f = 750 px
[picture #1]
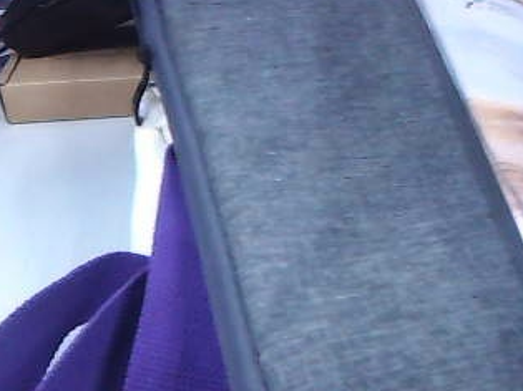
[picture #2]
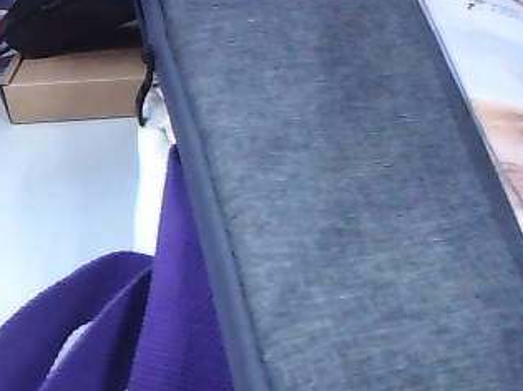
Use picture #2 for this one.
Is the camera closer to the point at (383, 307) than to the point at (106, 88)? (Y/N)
Y.
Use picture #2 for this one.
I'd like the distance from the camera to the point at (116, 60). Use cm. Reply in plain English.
The camera is 50.6 centimeters from the point at (116, 60).
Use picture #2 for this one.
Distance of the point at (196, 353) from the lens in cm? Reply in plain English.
Roughly 22.1 centimeters from the viewpoint.
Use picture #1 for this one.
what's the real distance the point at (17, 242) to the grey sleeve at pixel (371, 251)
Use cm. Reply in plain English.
Somewhere around 23.3 centimeters.
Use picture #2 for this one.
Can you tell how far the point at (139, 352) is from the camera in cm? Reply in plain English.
It's roughly 22.0 centimeters from the lens.
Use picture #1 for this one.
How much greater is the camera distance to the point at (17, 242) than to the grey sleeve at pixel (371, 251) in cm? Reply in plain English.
Close to 17.6 centimeters.
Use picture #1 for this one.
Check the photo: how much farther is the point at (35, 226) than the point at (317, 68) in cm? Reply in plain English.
Around 10.9 centimeters deeper.
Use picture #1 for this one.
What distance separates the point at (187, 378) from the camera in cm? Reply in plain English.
The point at (187, 378) sits about 21.9 centimeters away.
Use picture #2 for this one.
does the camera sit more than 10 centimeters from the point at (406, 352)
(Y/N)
Y.
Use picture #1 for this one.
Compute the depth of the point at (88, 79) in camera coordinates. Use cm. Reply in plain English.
48.3 centimeters, roughly.
